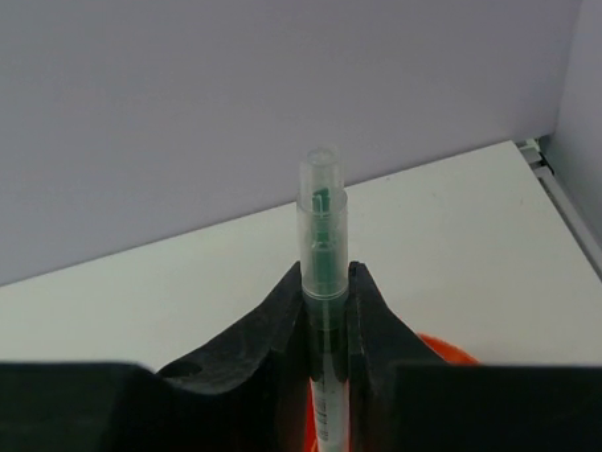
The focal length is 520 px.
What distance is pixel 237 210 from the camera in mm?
474

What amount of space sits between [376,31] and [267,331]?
306 millimetres

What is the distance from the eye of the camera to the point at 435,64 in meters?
0.383

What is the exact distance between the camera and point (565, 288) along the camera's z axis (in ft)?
1.216

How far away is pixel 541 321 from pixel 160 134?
0.310 metres

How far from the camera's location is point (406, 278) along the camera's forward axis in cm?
40.8

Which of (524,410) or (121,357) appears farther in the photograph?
(121,357)

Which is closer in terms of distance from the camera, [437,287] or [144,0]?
[144,0]

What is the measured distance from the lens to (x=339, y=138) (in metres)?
0.425

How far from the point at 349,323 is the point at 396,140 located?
359 mm

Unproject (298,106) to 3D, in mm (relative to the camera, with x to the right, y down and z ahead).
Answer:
(-2, -91, 393)

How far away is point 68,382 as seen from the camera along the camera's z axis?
35 millimetres

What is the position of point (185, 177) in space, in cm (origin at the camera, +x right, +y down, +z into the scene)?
(-9.3, -4.0, 43.1)

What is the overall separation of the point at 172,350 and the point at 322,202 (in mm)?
342

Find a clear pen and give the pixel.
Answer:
(322, 226)

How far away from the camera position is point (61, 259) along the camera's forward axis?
483 millimetres

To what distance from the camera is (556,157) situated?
46.6 centimetres

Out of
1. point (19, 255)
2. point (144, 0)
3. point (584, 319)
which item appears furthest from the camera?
point (19, 255)
